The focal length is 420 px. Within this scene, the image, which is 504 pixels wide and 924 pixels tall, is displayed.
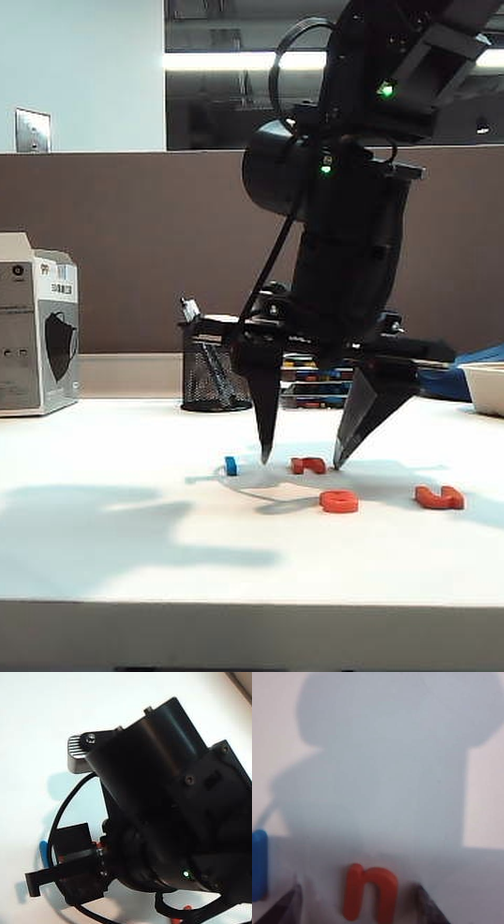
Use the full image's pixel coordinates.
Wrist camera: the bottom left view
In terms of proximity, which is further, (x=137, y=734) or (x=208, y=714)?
(x=208, y=714)

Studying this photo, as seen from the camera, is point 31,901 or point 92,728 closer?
point 31,901

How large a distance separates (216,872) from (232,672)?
1.421 ft

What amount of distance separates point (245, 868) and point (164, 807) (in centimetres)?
5.7

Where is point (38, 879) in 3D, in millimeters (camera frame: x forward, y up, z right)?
(306, -56, -59)

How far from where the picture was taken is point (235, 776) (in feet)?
0.723

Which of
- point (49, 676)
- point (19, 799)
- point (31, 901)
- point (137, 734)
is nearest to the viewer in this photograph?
point (137, 734)

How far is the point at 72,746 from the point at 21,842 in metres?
0.133

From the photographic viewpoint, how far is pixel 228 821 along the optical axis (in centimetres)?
20.9

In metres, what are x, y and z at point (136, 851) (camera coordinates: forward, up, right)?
(0.288, -0.036, 0.007)

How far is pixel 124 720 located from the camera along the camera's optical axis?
49.9cm

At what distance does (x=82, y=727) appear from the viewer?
0.483m

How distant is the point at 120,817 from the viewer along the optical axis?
1.024ft

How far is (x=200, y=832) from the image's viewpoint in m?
0.209

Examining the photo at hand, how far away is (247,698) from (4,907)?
0.389 meters

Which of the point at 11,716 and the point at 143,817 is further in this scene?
the point at 11,716

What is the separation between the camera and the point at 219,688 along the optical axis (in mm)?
554

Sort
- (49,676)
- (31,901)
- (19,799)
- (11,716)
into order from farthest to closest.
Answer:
(49,676)
(11,716)
(19,799)
(31,901)

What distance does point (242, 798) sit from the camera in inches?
8.63

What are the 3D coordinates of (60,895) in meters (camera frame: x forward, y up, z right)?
(0.405, -0.090, -0.059)

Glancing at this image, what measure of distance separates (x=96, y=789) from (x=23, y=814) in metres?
0.075

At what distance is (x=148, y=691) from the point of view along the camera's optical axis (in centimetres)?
52.4

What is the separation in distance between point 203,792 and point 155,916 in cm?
23.3
